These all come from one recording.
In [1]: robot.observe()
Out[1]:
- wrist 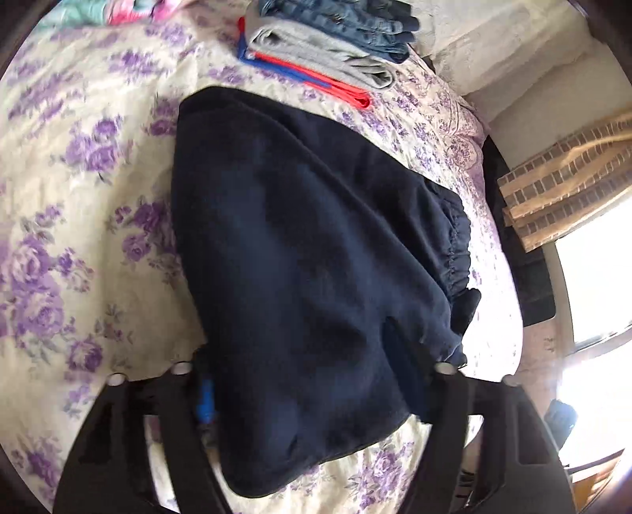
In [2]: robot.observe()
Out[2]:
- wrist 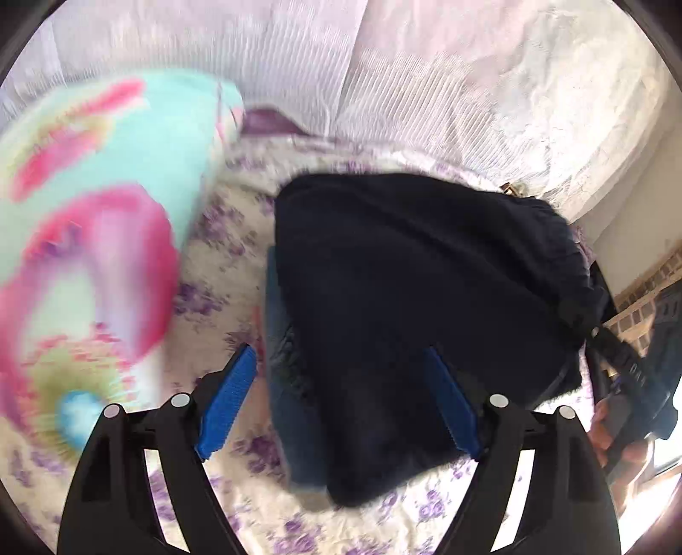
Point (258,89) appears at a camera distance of 271 mm.
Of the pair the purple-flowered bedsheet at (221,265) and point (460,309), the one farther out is the purple-flowered bedsheet at (221,265).
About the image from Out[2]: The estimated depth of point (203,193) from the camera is 194 mm.
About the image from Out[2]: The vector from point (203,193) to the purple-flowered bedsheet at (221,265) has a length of 81 mm.
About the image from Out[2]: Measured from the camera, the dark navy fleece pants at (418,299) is 156 mm away.
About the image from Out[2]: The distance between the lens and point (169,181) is 150 mm.
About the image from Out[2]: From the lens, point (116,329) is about 99 mm away.
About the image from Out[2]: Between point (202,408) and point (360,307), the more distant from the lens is point (360,307).
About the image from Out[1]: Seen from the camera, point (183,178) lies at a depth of 101 mm.
